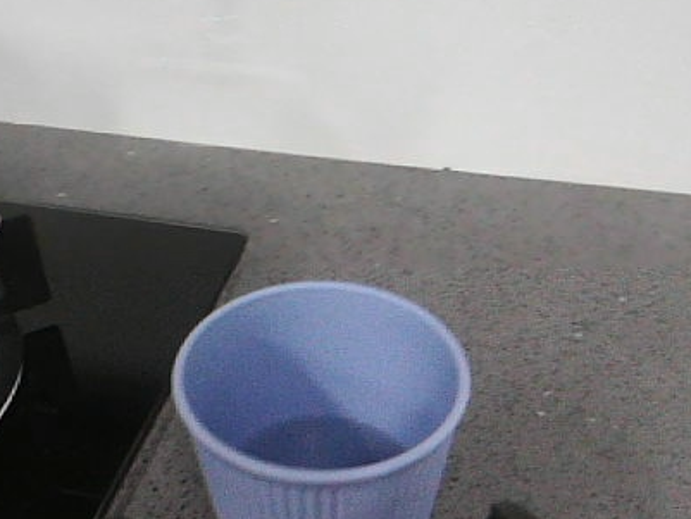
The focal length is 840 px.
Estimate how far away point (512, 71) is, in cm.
48.7
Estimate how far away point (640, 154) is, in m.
0.51
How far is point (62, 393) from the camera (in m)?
0.37
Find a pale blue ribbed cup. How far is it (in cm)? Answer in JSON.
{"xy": [319, 393], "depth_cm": 28.9}
